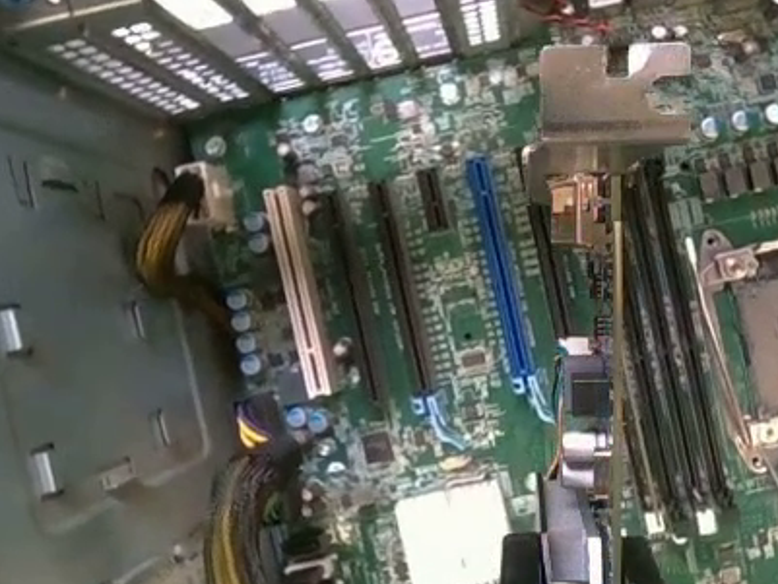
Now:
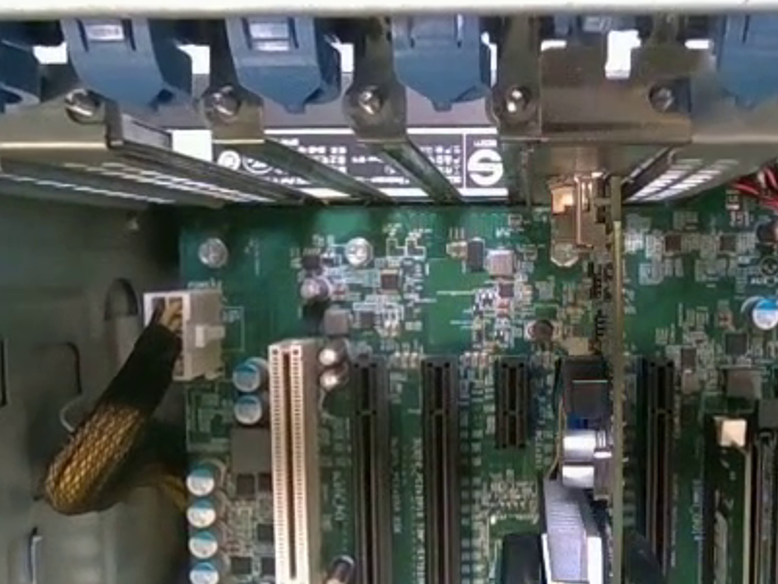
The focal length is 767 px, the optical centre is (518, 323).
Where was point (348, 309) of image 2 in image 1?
[313, 165]
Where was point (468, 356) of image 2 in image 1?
[400, 179]
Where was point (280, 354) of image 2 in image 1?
[272, 194]
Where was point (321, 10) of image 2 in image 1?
out of view
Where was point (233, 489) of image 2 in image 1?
[260, 306]
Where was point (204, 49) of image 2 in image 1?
out of view
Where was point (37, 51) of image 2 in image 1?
out of view
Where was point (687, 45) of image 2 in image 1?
out of view
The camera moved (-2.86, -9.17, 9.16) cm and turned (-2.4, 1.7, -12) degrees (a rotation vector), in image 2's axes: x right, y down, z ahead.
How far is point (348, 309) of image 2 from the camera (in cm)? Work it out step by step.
Same point in image 1: (313, 165)
Lens distortion: small
Without the rotation = (313, 165) rotated by (2.4, -1.7, 12) degrees = (328, 88)
Disparity in y = 88 - 309 = -221 px
Pixels from centre = 88 - 323 = -235 px
Depth = (focal length * move down - pixels from centre * move ahead) / disparity = (767 * (-9.17) - (-235) * 9.16) / (-221) = (-7033.39 - (-2152.6)) / (-221) = -4880.79 / (-221) = 22.1 cm
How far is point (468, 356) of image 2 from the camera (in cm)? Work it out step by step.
Same point in image 1: (400, 179)
Lens distortion: small
Without the rotation = (400, 179) rotated by (2.4, -1.7, 12) degrees = (412, 121)
Disparity in y = 121 - 356 = -235 px
Pixels from centre = 121 - 323 = -202 px
Depth = (focal length * move down - pixels from centre * move ahead) / disparity = (767 * (-9.17) - (-202) * 9.16) / (-235) = (-7033.39 - (-1850.32)) / (-235) = -5183.07 / (-235) = 22.1 cm
